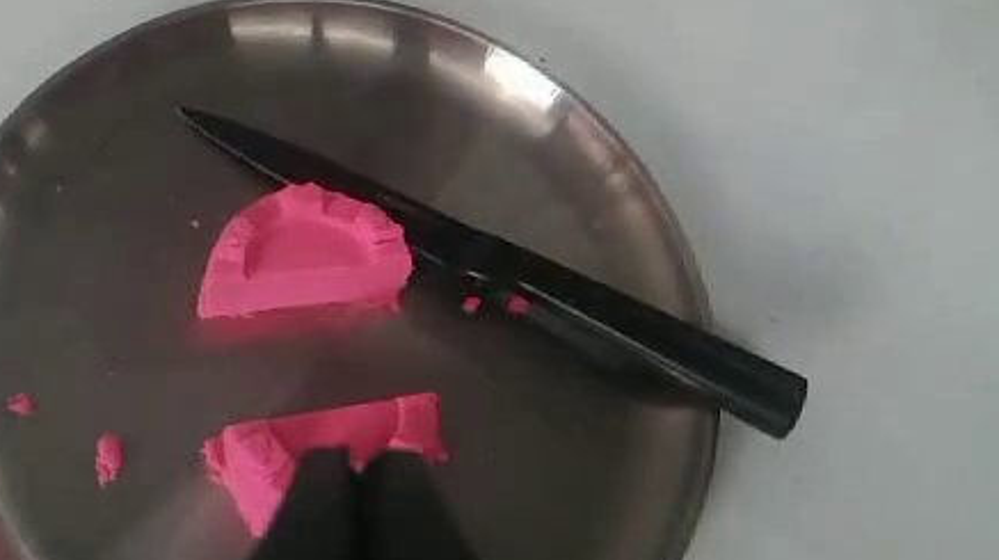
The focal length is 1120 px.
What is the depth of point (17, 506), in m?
0.34
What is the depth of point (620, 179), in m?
0.41
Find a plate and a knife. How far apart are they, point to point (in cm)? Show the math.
Plate: at (83, 220), depth: about 38.4 cm
Knife: at (586, 312), depth: about 37.8 cm
Difference in the image plane: about 17.3 cm
Depth difference = 38.4 - 37.8 = 0.6 cm
Distance = sqrt(difference in the image plane^2 + depth difference^2) = sqrt(17.3^2 + 0.6^2) = 17.3 cm
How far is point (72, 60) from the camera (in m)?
0.41
